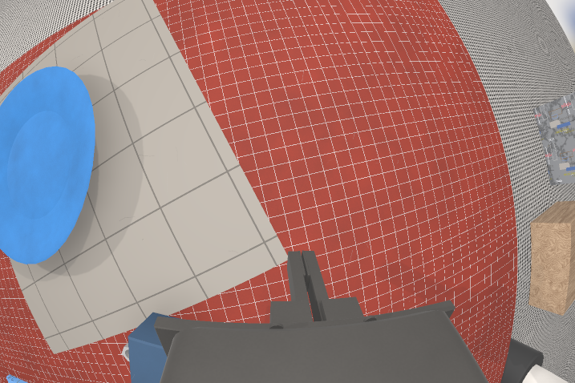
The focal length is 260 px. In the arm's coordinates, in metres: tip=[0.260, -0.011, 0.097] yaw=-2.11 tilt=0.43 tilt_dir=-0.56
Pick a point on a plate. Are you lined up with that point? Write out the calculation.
Plate: pixel (38, 164)
Spot straight below the gripper: (289, 246)
Offset right in the picture ≈ -0.243 m
Offset up in the picture ≈ 0.069 m
Picture right, in the arm's axes = (cos(yaw), sin(yaw)) = (cos(-2.11), sin(-2.11)) = (-0.513, -0.858)
Picture up, in the arm's axes = (-sin(yaw), cos(yaw)) = (0.858, -0.513)
Move = offset right × picture right + offset up × picture up = -0.243 × (-0.513, -0.858) + 0.069 × (0.858, -0.513) = (0.184, 0.173) m
Goal = tip + move = (0.260, -0.011) + (0.184, 0.173) = (0.444, 0.162) m
Length of the move = √(0.184² + 0.173²) = 0.253 m
Lined up (within 0.02 m)? 0.253 ≥ 0.02, so no
